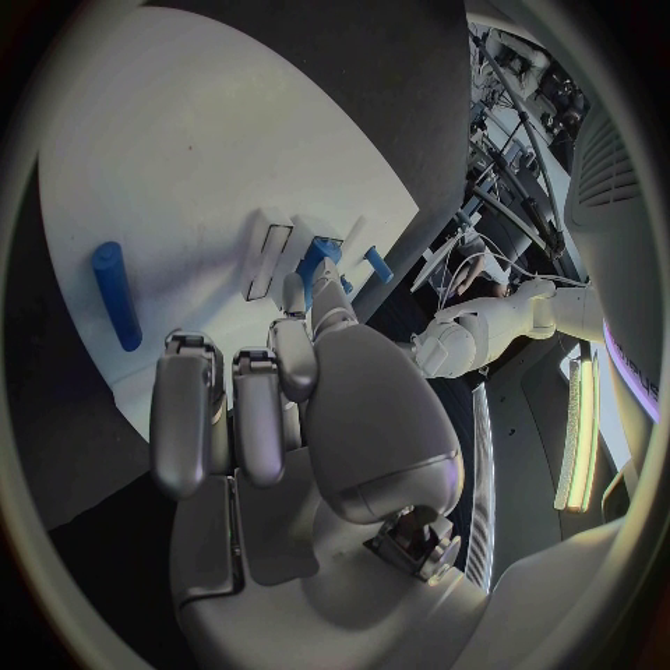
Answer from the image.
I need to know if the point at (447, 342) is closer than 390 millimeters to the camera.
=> yes
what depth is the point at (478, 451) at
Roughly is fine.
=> 1981 millimeters
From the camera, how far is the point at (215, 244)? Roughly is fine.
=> 92 millimeters
